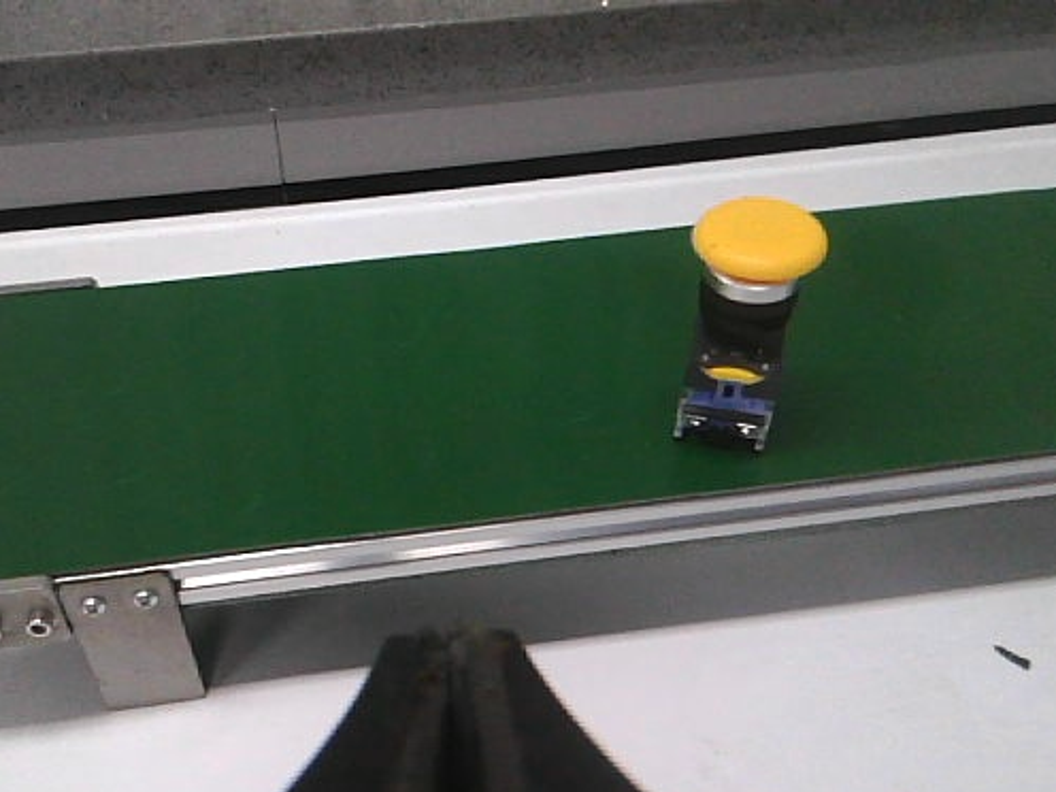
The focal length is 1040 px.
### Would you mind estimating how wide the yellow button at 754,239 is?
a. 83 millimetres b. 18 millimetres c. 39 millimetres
c

